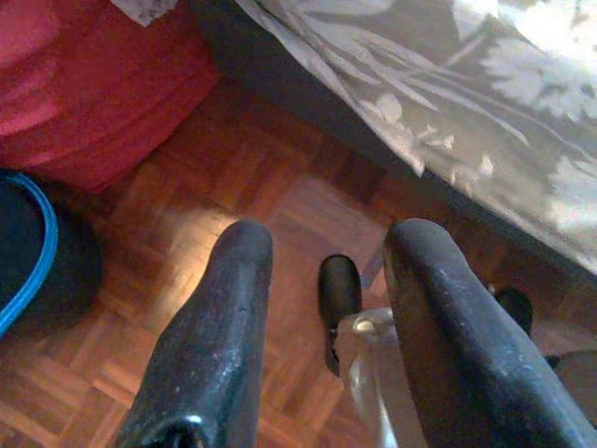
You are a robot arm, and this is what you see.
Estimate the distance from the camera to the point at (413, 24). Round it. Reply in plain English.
27cm, roughly.
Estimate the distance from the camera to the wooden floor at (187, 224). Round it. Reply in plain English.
63cm, roughly.
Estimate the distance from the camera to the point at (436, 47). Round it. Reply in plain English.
28cm, roughly.
